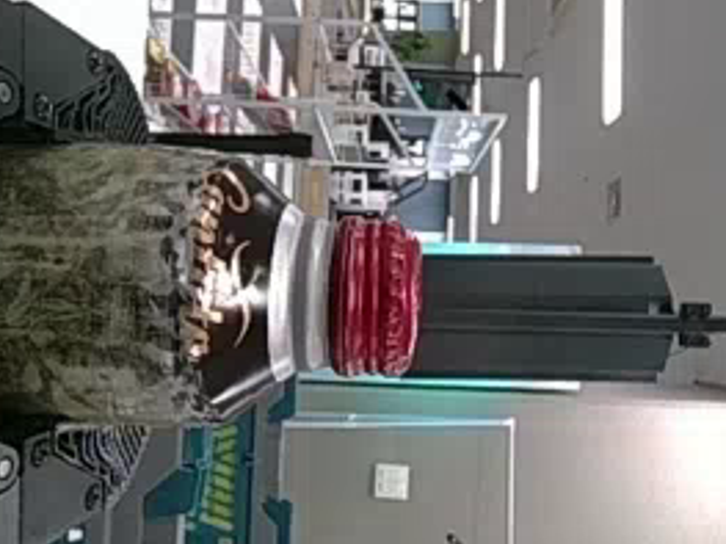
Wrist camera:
From the camera, how far is point (191, 114)?
roughly 2.04 metres
What's the range from the camera to point (683, 4)?
roughly 3.46 metres
How much more distant than point (622, 67) is point (545, 37)?
roughly 1.95 metres
